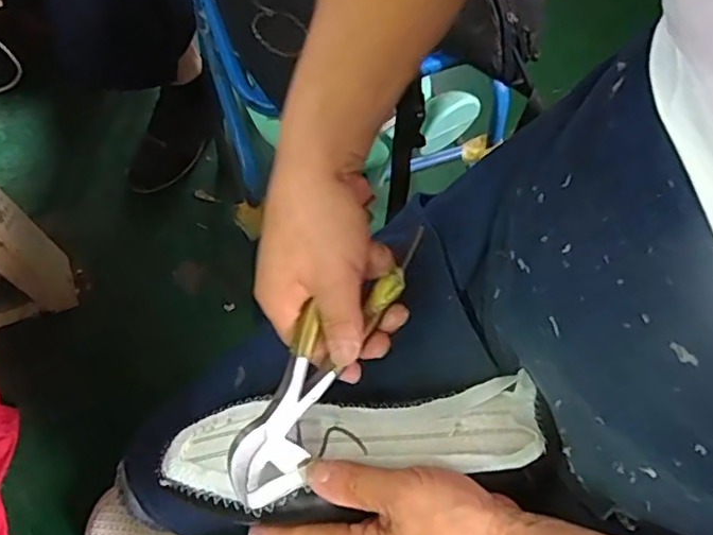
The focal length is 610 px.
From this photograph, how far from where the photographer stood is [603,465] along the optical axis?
1.132ft

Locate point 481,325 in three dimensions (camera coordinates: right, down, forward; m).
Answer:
(0.083, 0.039, 0.421)

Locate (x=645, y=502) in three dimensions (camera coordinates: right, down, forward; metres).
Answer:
(0.149, 0.122, 0.329)

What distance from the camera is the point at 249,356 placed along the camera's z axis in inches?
39.81

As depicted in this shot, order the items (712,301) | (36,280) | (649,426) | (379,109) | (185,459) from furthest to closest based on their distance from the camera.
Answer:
1. (36,280)
2. (185,459)
3. (379,109)
4. (649,426)
5. (712,301)

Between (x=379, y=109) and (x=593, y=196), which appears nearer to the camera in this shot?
(x=593, y=196)

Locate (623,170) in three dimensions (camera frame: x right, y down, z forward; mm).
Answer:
(125, -46, 300)

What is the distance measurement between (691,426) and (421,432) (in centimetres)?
15.4

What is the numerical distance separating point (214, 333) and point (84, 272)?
262 millimetres

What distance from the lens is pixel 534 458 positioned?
0.365 metres

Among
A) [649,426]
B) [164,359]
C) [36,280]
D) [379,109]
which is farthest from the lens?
[164,359]

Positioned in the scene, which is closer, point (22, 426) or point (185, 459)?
point (185, 459)

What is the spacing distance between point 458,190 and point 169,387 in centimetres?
69.5

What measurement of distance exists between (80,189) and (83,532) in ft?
1.992

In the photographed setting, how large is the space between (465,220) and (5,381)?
2.736 feet

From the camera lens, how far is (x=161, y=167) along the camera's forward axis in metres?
1.104

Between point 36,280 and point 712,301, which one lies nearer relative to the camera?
point 712,301

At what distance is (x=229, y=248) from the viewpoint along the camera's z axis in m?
1.083

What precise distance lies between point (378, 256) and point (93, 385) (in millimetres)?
777

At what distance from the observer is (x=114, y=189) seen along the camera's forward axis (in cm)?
111.7

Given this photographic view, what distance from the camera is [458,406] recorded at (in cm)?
40.1

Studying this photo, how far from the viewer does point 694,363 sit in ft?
0.889

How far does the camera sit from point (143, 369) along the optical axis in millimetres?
998
